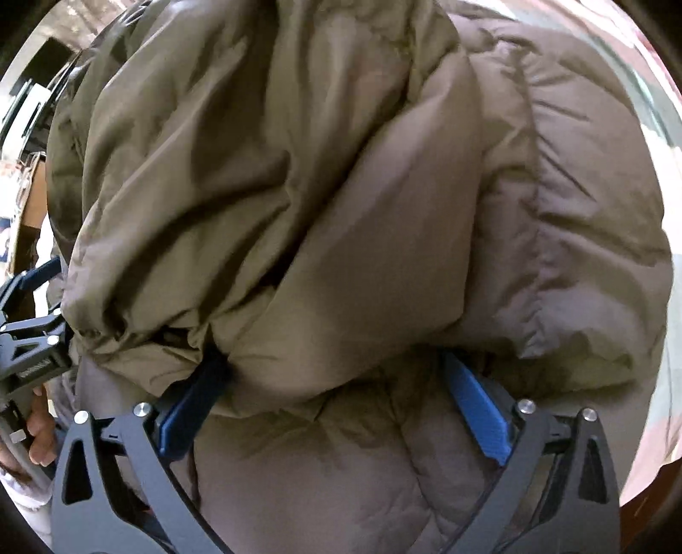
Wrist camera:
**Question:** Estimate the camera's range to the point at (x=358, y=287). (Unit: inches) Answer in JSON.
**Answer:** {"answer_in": 3.1}

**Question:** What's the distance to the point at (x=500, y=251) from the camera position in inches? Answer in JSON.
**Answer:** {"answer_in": 3.2}

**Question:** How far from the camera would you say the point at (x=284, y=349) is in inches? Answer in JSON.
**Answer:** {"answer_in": 3.5}

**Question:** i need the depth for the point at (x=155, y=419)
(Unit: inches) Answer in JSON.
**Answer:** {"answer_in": 2.5}

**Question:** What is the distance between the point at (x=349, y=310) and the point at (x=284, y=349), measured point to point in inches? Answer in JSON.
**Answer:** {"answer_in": 1.1}

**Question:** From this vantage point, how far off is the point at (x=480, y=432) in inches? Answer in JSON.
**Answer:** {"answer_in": 3.0}

